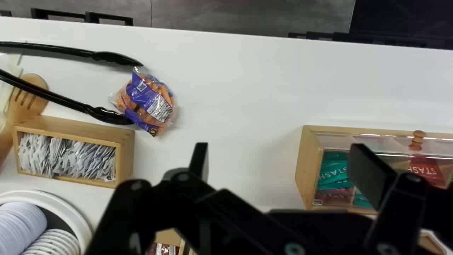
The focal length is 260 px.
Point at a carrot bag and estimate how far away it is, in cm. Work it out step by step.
Position in the image: (143, 99)
Endpoints: (125, 84), (170, 119)
Apparent size = √((170 − 125)² + (119 − 84)²) = 57 px
Actual size ≈ 9.5 cm
Distance = focal length × actual size ÷ apparent size = 260 × 9.5 ÷ 57 = 43.3 cm
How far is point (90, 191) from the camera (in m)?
0.542
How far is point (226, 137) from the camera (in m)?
0.499
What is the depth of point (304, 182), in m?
0.454
